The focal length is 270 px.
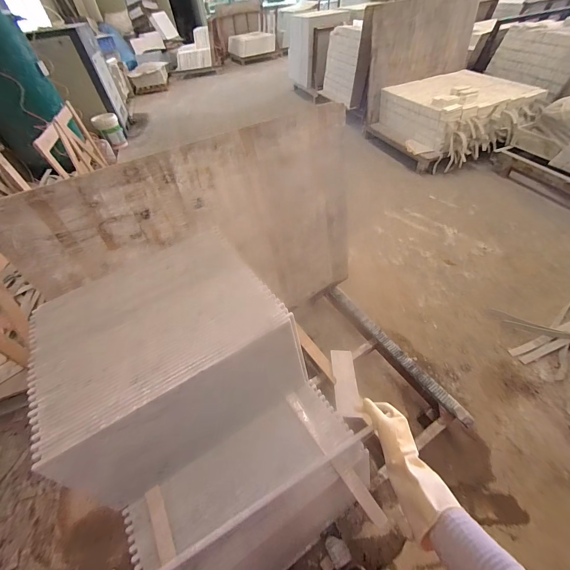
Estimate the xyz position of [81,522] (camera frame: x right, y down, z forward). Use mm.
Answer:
(-816, 954, 1084)

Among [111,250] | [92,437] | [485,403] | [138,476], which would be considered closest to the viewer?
[92,437]

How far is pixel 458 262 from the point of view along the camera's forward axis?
175.1cm

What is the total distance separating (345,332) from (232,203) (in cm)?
92.4

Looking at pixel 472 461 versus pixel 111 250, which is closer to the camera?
pixel 111 250

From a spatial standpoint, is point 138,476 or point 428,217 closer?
point 138,476

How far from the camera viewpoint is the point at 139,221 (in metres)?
0.850

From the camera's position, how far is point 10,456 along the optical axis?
1.259m

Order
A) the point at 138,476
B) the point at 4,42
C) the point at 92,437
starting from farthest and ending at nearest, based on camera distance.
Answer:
the point at 4,42, the point at 138,476, the point at 92,437

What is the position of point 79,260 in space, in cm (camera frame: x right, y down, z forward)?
(-62.5, -7.4, 81.9)

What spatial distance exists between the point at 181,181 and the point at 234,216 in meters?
0.218

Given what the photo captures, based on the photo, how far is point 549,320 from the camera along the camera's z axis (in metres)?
1.432

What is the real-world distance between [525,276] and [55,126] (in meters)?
3.124

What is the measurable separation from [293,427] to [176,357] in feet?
1.345

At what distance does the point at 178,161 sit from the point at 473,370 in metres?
1.568

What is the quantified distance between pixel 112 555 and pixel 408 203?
8.848 feet

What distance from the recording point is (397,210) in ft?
7.189

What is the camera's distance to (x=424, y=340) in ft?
4.736

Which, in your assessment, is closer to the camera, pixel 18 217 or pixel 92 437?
pixel 92 437

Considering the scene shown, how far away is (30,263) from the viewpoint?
75.8cm

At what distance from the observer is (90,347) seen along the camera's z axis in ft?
2.299

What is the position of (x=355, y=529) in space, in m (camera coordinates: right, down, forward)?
(0.262, 0.911, 1.005)

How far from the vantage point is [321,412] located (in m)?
0.849
